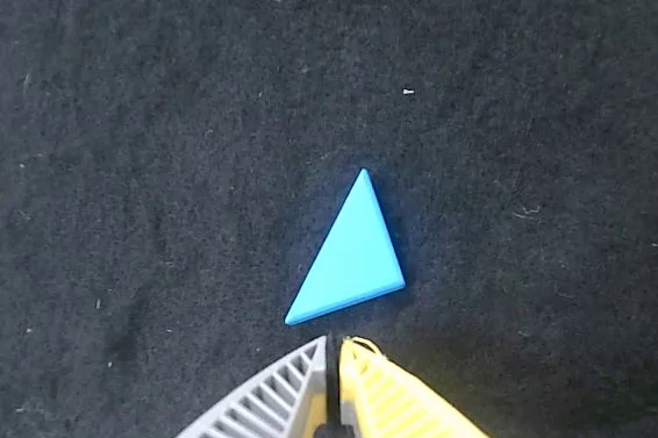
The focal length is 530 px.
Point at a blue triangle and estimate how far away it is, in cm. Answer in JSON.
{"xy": [350, 256], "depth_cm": 13.9}
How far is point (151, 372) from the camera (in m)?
0.152
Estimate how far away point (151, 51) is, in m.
0.170
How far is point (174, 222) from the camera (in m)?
0.159
